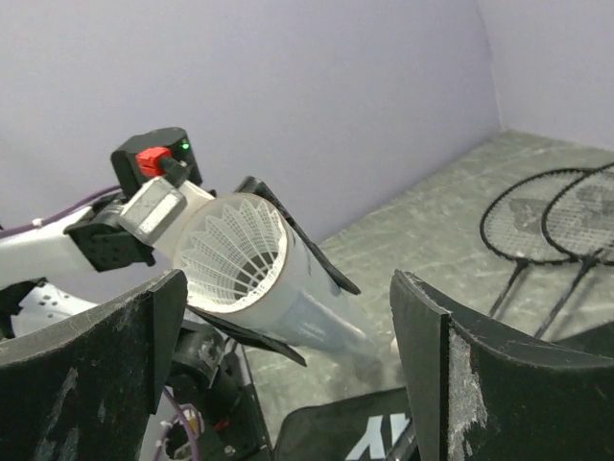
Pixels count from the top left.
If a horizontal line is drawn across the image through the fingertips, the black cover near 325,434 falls below it.
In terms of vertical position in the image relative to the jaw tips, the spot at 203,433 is further down.
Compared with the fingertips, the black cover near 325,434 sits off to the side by 32 millimetres to the right.
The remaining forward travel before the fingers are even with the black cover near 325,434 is 50 millimetres.
